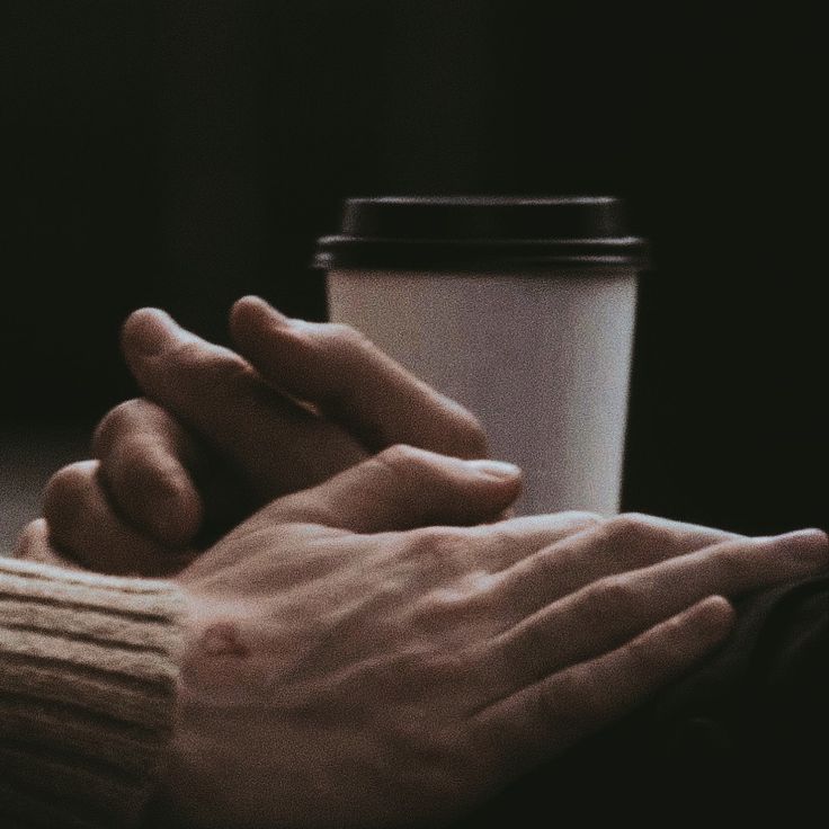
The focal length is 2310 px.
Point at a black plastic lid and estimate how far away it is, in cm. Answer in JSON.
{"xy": [482, 234], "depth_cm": 63.7}
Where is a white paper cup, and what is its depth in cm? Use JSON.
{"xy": [506, 323], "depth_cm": 64.4}
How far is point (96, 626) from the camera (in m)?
0.45
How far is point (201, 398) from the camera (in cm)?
54.3
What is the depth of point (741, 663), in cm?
41.8
